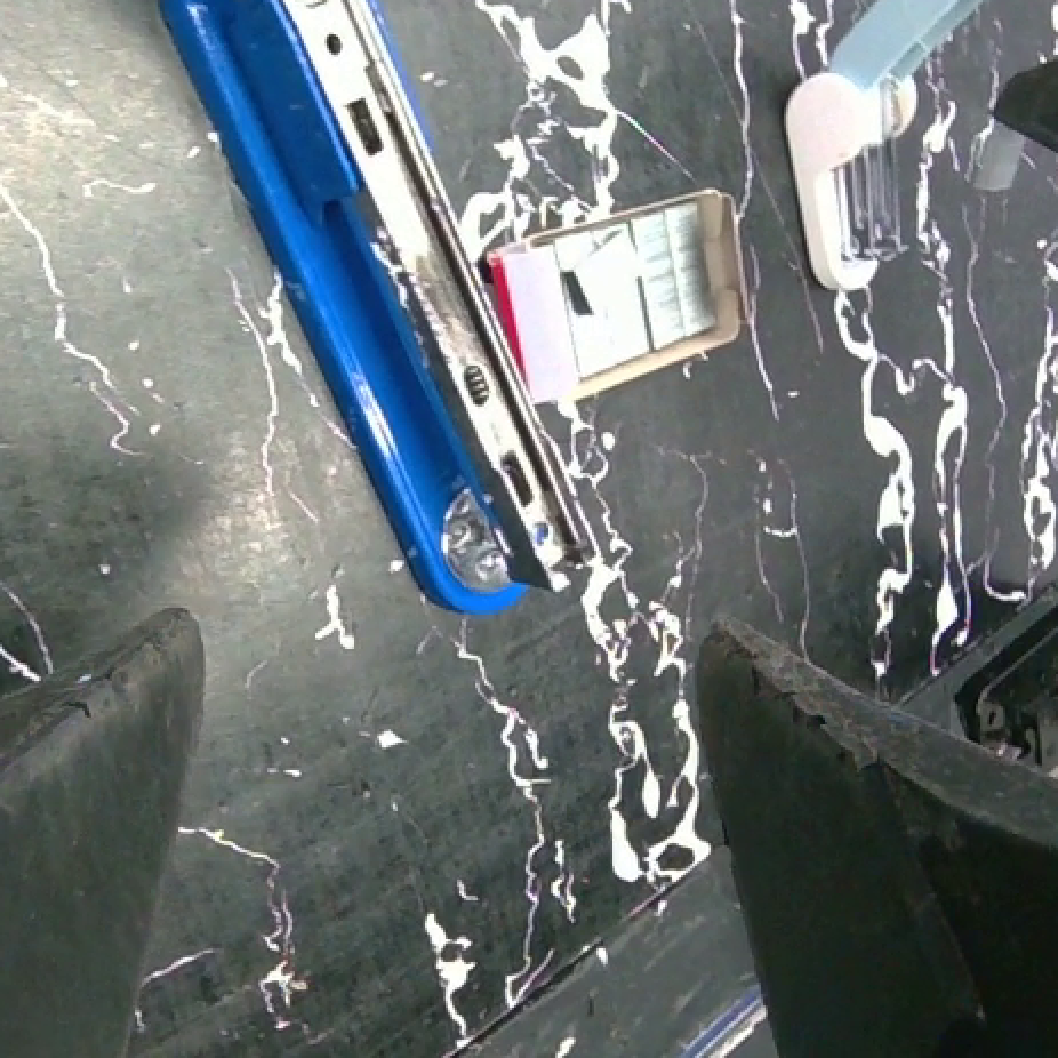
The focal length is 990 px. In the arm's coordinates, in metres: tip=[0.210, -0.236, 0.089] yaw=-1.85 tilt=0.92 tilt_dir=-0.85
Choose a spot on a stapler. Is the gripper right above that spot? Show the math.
Stapler: at (275, 23)
Going straight down, the gripper lands at: (240, 559)
Error right in the picture ≈ -0.003 m
Error up in the picture ≈ 0.100 m
Picture right, in the arm's axes = (cos(yaw), sin(yaw)) = (cos(-1.85), sin(-1.85)) = (-0.276, -0.961)
Picture up, in the arm's axes = (-sin(yaw), cos(yaw)) = (0.961, -0.276)
Move = error right × picture right + error up × picture up = -0.003 × (-0.276, -0.961) + 0.100 × (0.961, -0.276) = (0.097, -0.025) m
New position = tip + move = (0.210, -0.236) + (0.097, -0.025) = (0.307, -0.261) m
Length of the move = √(0.097² + (-0.025)²) = 0.100 m
Lined up (within 0.02 m)? 0.100 ≥ 0.02, so no
